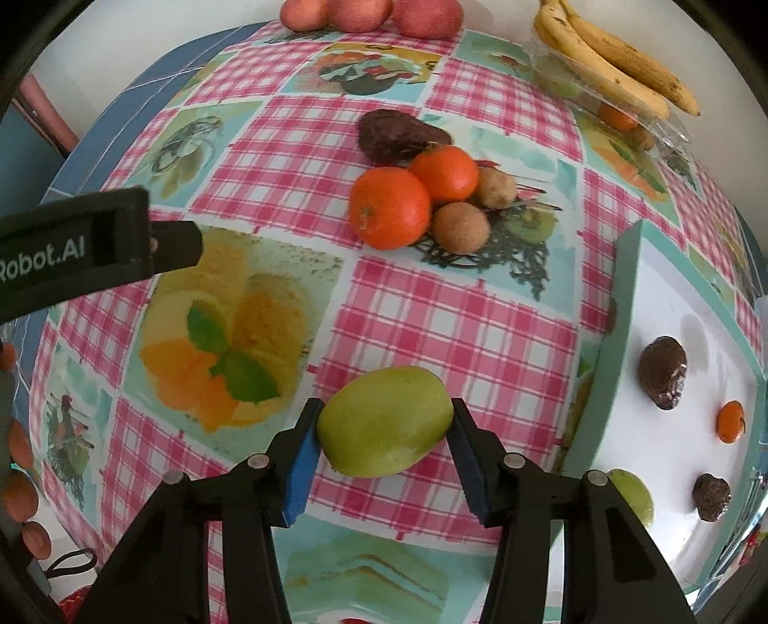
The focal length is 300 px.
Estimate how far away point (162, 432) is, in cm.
12.5
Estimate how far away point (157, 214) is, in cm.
15.5
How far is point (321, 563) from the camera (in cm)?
11.1
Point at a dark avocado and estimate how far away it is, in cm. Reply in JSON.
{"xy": [399, 135], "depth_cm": 13.3}
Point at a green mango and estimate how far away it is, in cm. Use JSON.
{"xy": [384, 420], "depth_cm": 9.4}
